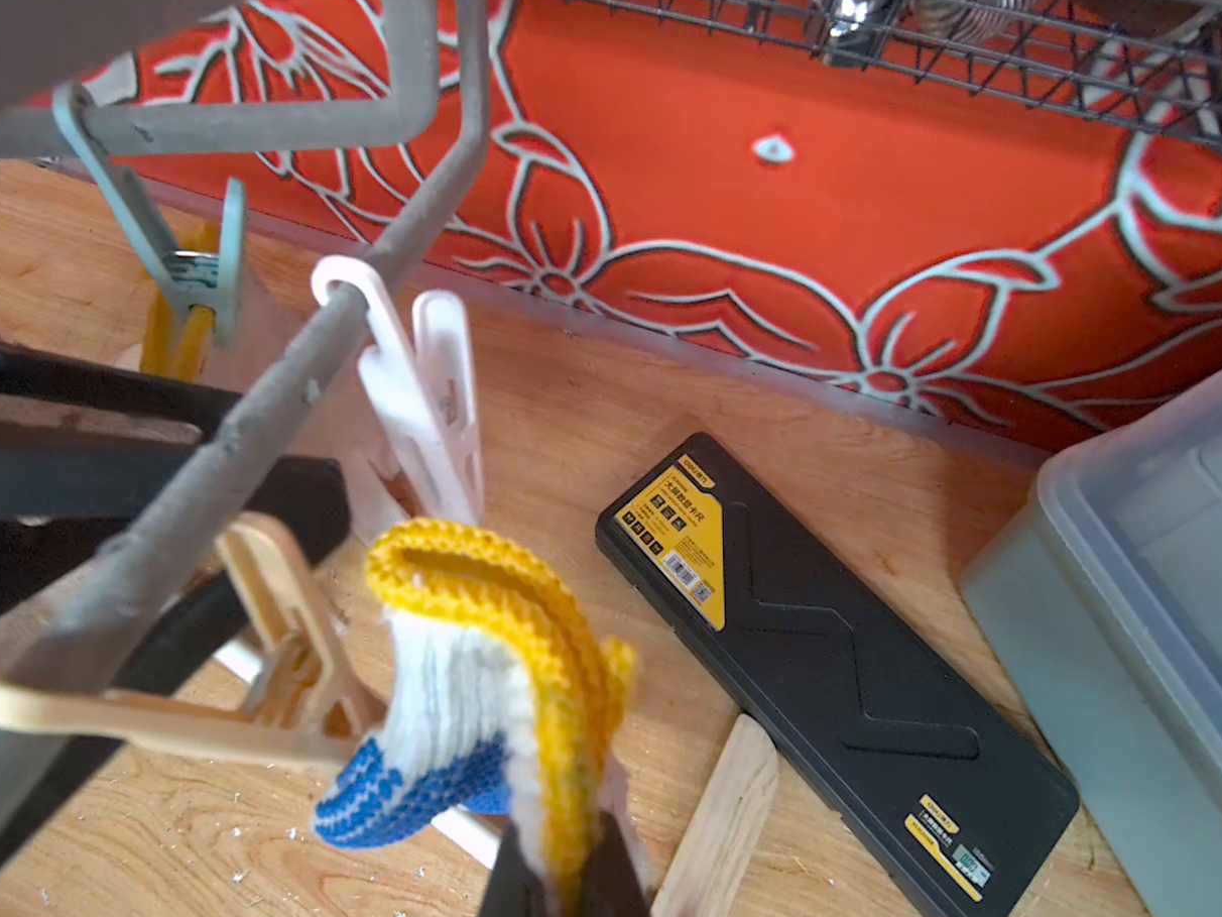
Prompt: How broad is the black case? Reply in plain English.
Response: The breadth of the black case is about 3.7 inches.

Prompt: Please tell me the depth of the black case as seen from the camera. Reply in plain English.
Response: The distance between the lens and the black case is 13.3 inches.

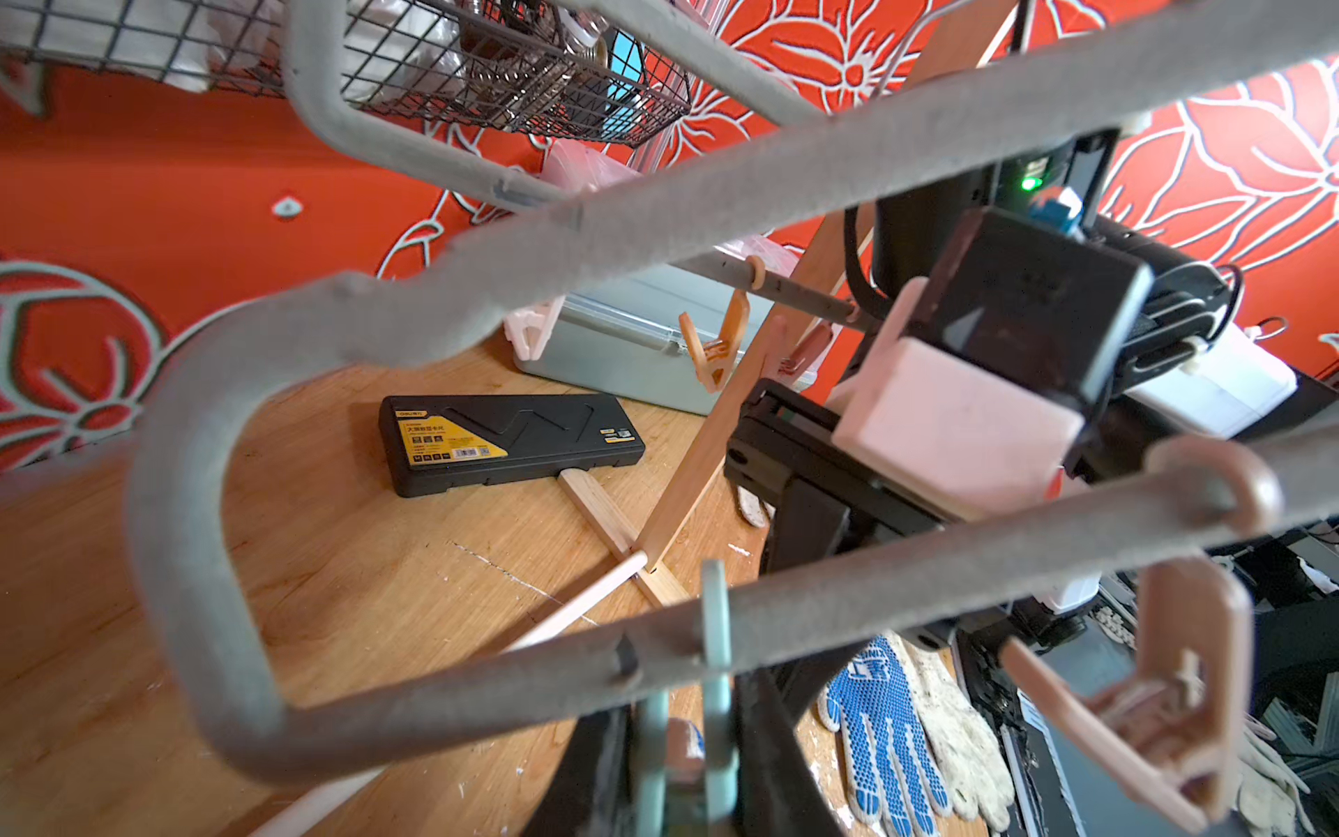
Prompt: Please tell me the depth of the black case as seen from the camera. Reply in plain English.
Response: The distance between the lens and the black case is 17.1 inches.

